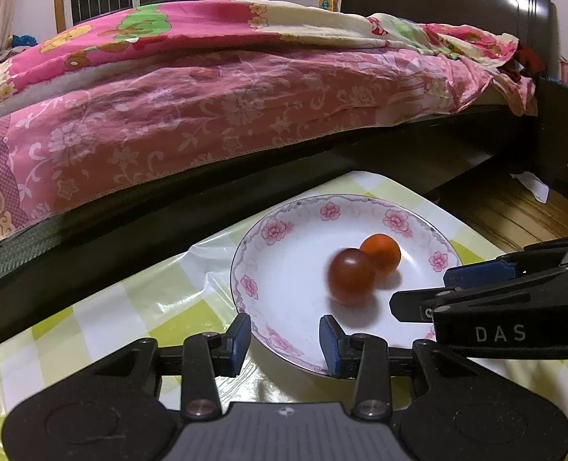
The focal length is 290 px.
<question>Would the point at 385,382 be more than 200 mm from the camera in this shot? Yes or no?</question>
<answer>no</answer>
<question>What's the depth of the point at 272,12 in this frame?</question>
<answer>306 mm</answer>
<question>If I'm looking through this camera, how far away is the point at 145,170?</question>
<answer>230 mm</answer>
